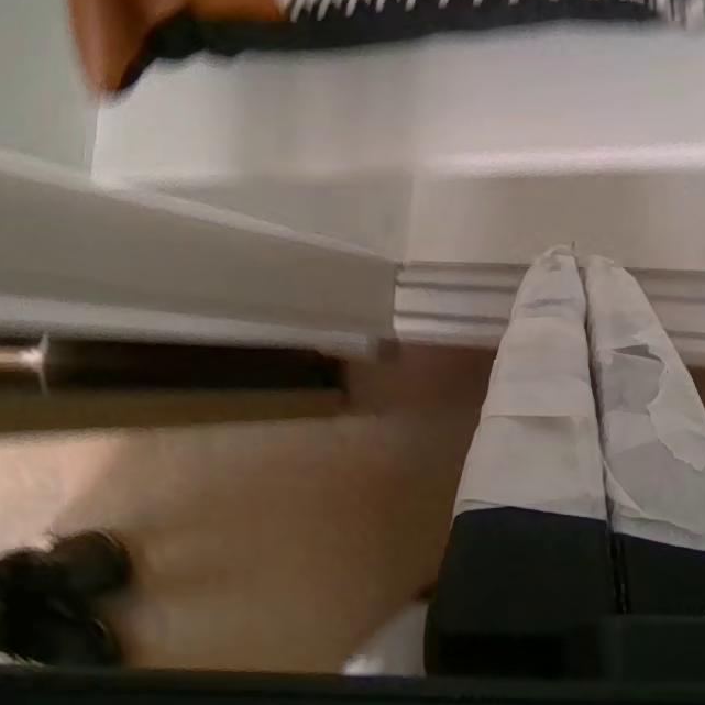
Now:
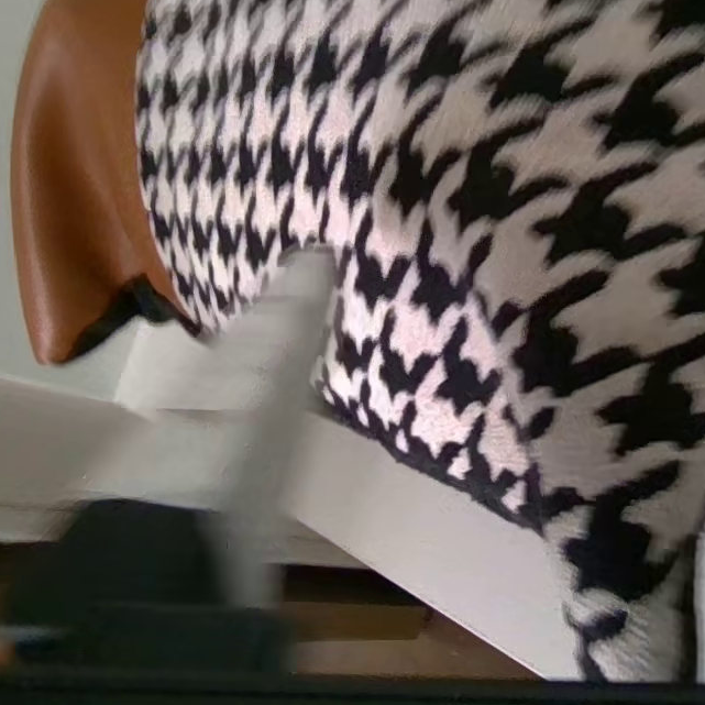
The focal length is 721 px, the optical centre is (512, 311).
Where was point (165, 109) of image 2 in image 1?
out of view
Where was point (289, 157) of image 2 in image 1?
out of view
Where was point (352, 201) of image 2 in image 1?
out of view
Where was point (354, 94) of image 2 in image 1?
out of view
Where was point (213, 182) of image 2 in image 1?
out of view
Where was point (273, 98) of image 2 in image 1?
out of view
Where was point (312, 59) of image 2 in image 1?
out of view
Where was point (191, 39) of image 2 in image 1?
out of view
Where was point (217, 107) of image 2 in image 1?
out of view
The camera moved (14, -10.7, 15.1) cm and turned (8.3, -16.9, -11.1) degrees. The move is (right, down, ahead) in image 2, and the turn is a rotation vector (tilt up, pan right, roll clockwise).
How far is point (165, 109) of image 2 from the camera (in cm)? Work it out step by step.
Match in image 1: out of view, so can't triangulate
Depth by eye ~ 21.9 cm
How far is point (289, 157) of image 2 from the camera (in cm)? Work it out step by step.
Match in image 1: out of view, so can't triangulate
Depth by eye ~ 17.7 cm
